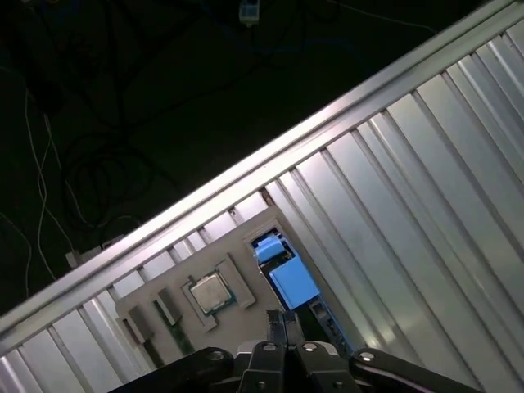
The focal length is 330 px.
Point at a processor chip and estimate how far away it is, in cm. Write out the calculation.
Pixel: (211, 294)
Edge pixels: (197, 302), (225, 284)
Size in pixels = sqrt((225 - 197)**2 + (302 - 284)**2) = 33 px
True size ~ 3.4 cm
Distance = focal length * true size / size in pixels = 330 * 3.4 / 33 = 34.0 cm
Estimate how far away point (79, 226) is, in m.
1.189
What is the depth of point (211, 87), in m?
1.189
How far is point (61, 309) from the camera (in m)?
0.352
